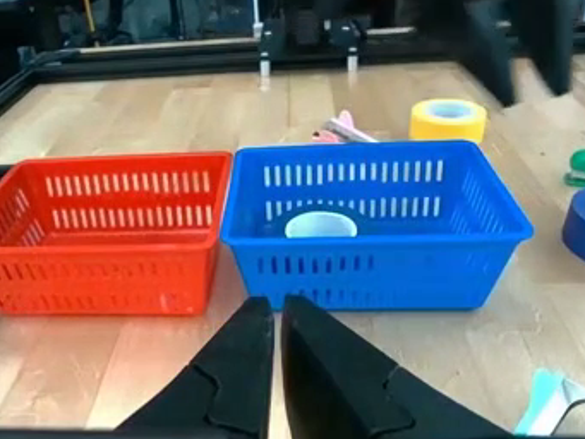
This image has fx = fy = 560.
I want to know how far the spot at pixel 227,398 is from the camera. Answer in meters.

0.064 meters

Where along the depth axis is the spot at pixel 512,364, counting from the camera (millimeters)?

289 millimeters

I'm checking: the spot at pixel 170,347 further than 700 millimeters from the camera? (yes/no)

no

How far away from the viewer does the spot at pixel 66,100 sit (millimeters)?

657 millimeters

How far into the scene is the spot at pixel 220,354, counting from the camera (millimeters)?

77 millimeters

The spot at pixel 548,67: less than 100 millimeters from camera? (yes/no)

no

